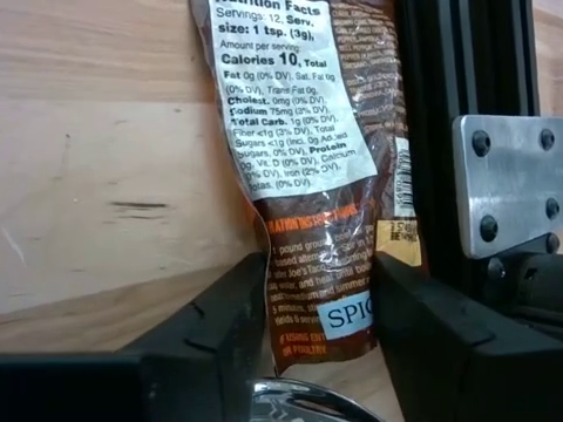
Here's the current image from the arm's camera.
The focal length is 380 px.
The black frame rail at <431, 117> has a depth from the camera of 141 millimeters.
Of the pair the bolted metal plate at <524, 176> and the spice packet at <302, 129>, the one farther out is the bolted metal plate.
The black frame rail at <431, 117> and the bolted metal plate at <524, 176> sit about 53 millimeters from each other.
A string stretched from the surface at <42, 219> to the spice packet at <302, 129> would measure 72 millimeters.
